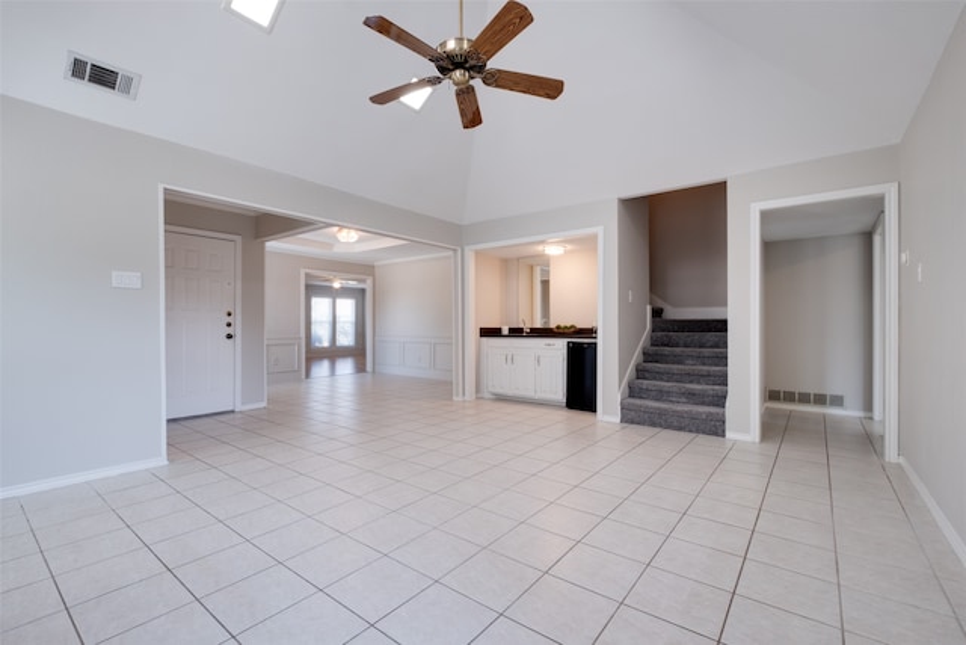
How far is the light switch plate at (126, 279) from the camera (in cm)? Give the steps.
Opposite edges: (111, 278), (142, 280)
True span ≈ 23.8 cm
Span in pixels = √((142 - 111)² + (280 - 278)²) = 31 px
Focal length ≈ 430 px
Depth = focal length · true span / span in pixels = 430 · 23.8 / 31 = 330.1 cm
